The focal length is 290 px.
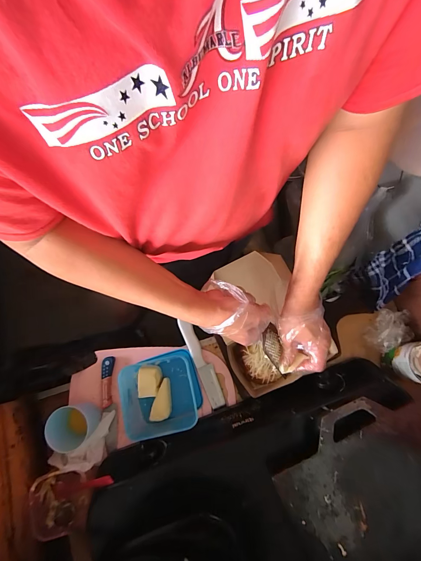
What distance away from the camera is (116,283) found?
0.365 metres

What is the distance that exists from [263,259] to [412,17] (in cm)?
41.1

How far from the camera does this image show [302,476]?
435 mm

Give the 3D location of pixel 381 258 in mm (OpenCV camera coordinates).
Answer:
(367, -48, 630)

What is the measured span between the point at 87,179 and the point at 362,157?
0.311 metres

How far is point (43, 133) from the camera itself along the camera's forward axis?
0.207m

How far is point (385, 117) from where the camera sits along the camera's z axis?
328 mm

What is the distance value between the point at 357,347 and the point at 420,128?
0.417 metres

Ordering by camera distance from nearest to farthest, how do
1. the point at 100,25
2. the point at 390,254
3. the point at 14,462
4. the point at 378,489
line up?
1. the point at 100,25
2. the point at 378,489
3. the point at 14,462
4. the point at 390,254

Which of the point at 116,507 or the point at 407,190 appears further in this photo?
the point at 407,190

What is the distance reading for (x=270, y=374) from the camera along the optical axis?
0.570m

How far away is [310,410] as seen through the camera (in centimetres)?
51.6

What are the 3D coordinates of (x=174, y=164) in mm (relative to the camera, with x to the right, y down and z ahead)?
(-34, -108, 274)

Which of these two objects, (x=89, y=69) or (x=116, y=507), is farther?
(x=116, y=507)

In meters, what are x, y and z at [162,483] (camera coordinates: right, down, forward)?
(-0.087, 0.372, 0.536)

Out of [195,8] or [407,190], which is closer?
[195,8]

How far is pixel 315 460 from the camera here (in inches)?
17.38

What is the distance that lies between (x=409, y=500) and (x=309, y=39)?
0.581m

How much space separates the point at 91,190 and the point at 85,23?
4.89 inches

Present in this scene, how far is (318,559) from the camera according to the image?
41.4cm

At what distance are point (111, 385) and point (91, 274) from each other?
34.9cm

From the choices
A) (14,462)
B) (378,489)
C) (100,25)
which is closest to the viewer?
(100,25)

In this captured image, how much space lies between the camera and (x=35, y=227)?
0.308m
